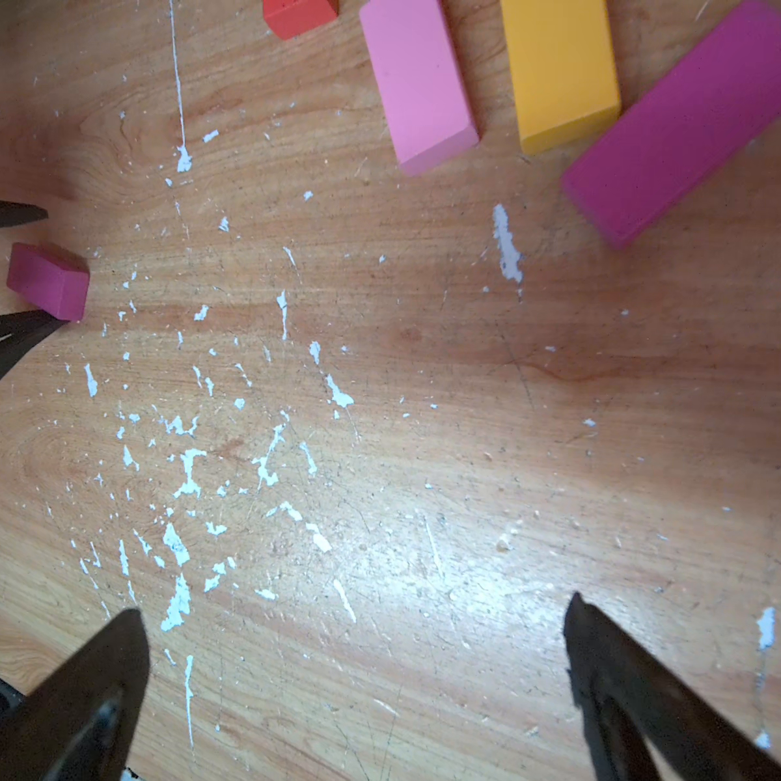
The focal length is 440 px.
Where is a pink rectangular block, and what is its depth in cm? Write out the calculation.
Position in the image: (42, 274)
Edge pixels: (34, 304), (61, 257)
Span in pixels = √((61 − 34)² + (304 − 257)²) = 54 px
Actual span ≈ 3.5 cm
Depth = focal length × actual span / span in pixels = 440 × 3.5 / 54 = 28.5 cm
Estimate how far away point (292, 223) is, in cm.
20.7
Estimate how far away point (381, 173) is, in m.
0.186
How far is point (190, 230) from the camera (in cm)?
23.7
